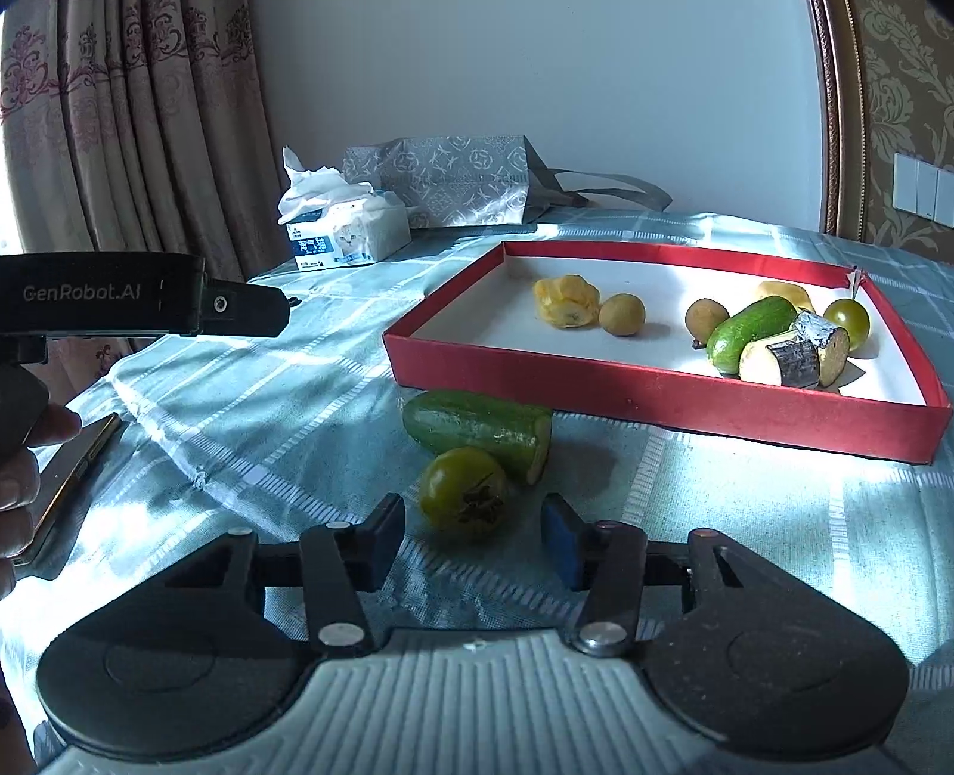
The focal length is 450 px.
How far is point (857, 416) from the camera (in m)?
0.140
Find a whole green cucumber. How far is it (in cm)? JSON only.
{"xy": [751, 331], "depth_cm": 20.4}
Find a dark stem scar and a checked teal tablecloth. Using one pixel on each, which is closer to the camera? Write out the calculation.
Dark stem scar: pixel (484, 505), depth ≈ 15.1 cm
Checked teal tablecloth: pixel (238, 417), depth ≈ 26.4 cm
Comparison: 15.1 < 26.4
Closer to the camera: dark stem scar
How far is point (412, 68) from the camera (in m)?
0.731
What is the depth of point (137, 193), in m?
0.684
